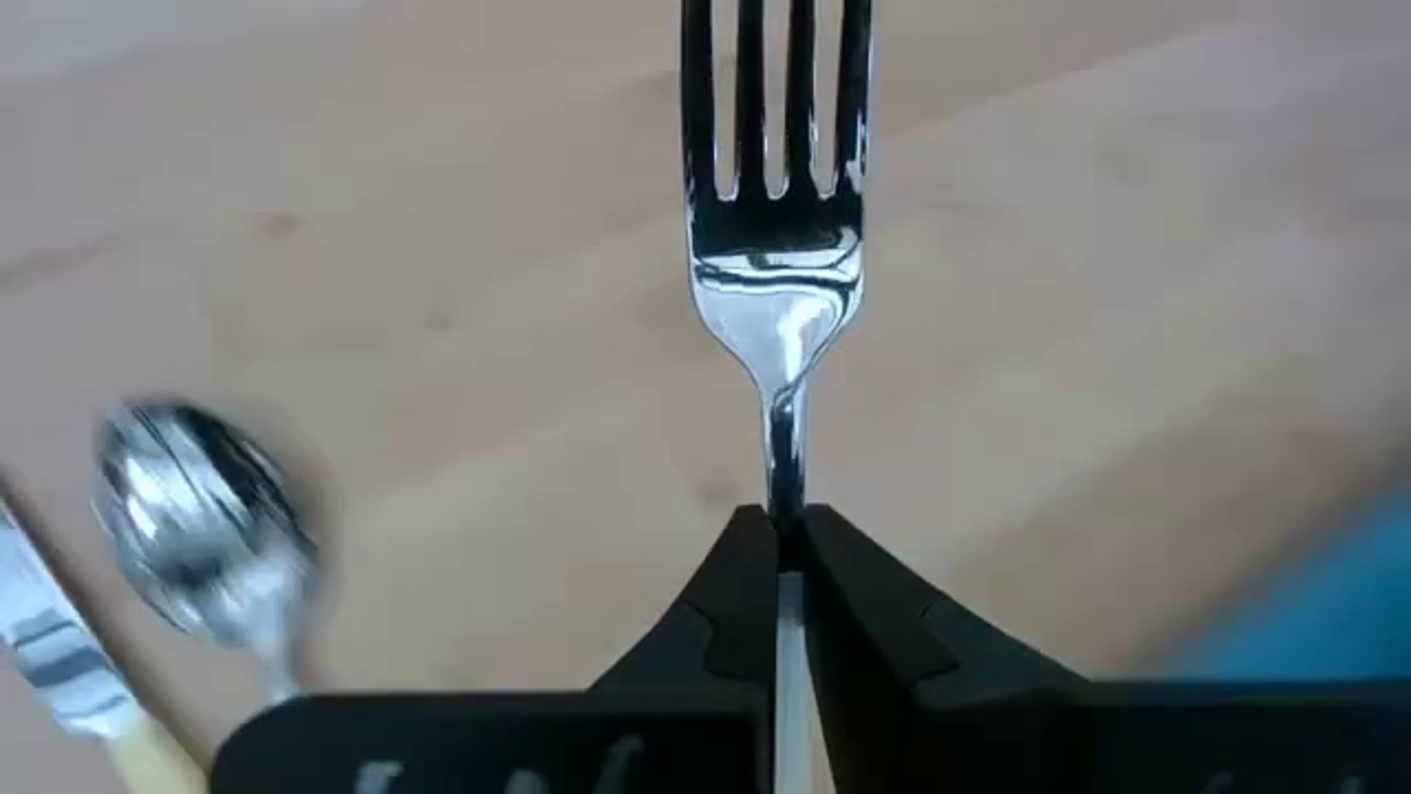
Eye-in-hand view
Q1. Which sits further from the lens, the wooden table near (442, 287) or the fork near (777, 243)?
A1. The wooden table, by depth.

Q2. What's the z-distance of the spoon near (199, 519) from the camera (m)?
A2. It's about 0.166 m away.

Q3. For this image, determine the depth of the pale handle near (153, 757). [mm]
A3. The camera is 168 mm from the pale handle near (153, 757).

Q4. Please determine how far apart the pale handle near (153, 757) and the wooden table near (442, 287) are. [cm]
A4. Just about 13.4 cm.

